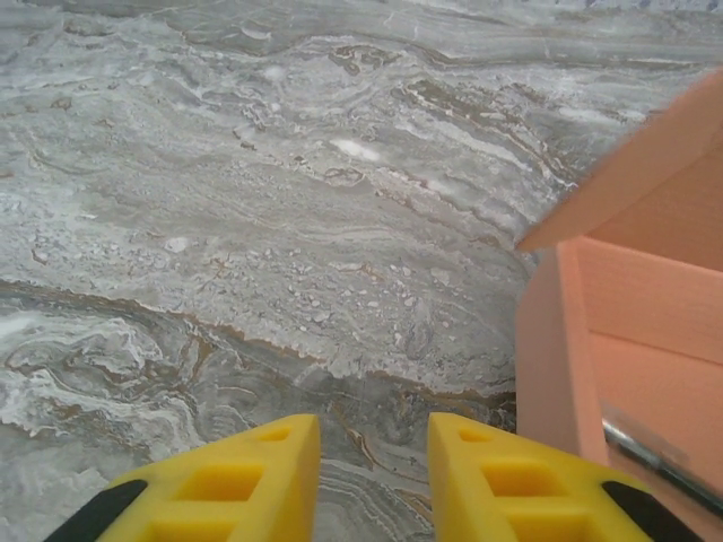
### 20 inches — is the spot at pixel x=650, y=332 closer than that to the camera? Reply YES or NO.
YES

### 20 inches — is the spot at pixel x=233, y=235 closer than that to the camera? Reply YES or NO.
YES

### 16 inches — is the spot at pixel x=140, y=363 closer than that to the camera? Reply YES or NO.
YES

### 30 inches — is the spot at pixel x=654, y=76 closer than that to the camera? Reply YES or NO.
YES

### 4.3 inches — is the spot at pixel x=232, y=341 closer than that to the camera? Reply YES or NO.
NO

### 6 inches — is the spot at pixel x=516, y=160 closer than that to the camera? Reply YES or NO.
NO

